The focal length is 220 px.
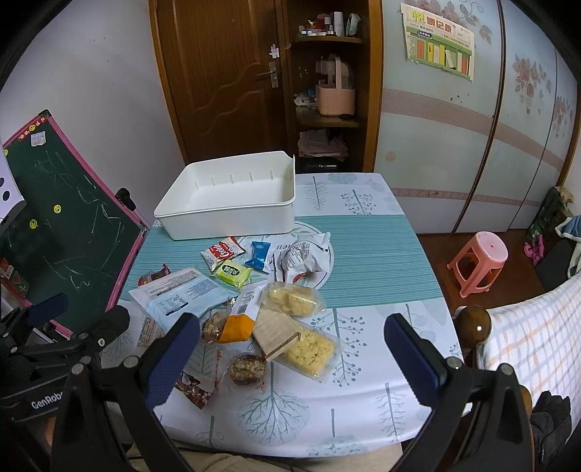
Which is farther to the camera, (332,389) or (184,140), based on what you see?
(184,140)

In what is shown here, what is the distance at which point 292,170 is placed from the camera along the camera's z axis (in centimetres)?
51.0

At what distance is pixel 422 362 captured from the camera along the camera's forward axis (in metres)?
0.068

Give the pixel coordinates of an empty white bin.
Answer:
(229,203)

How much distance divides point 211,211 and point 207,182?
26.0 centimetres

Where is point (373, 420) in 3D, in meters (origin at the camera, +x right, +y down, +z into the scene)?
(0.110, 0.229, 0.217)

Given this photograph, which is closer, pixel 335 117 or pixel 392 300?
pixel 392 300

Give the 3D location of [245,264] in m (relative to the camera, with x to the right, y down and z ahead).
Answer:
(-0.087, 0.028, 0.414)

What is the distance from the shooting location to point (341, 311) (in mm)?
339

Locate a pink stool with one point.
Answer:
(479, 261)

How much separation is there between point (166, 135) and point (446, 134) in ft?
5.737

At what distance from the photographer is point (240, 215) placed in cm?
41.9

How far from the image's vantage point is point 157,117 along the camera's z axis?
110.0 centimetres

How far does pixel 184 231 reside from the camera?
0.452 metres

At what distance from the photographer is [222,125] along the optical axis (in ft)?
4.531

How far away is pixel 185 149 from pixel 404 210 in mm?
1639

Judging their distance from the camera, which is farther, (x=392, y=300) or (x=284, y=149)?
(x=284, y=149)

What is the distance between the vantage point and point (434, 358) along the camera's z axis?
0.218 feet

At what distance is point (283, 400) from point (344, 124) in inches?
40.66
